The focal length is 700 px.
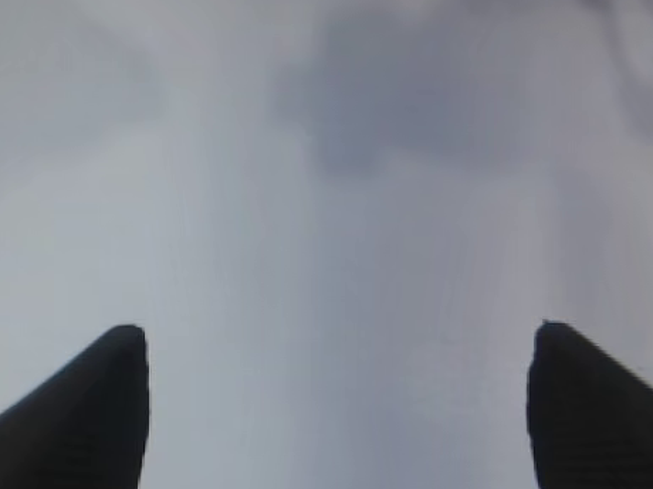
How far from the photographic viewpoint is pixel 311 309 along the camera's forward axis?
0.890ft

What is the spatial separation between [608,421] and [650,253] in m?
0.223

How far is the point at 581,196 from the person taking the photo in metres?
0.285

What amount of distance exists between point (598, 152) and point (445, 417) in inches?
4.88

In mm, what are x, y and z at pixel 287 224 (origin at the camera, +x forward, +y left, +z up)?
(266, 15, 8)

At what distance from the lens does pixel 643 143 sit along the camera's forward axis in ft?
0.942

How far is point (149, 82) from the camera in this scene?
251 mm

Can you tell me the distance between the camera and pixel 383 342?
10.94 inches

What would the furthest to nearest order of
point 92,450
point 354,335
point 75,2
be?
1. point 354,335
2. point 75,2
3. point 92,450

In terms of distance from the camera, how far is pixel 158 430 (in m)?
0.266

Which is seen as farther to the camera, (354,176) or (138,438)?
(354,176)

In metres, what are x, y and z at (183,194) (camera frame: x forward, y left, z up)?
(0.258, 0.053, 0.018)

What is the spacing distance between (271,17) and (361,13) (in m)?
0.034

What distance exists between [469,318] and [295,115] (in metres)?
0.106

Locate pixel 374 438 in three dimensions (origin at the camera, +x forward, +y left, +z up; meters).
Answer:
(0.282, -0.019, -0.076)

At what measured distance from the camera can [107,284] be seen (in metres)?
0.257

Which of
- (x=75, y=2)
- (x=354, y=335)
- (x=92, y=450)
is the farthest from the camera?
(x=354, y=335)

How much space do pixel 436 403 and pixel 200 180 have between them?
0.128m

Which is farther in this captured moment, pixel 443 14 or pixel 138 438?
pixel 443 14

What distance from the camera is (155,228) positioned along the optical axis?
0.845ft

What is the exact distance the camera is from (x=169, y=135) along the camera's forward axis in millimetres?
254

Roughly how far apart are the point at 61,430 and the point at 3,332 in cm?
18.6
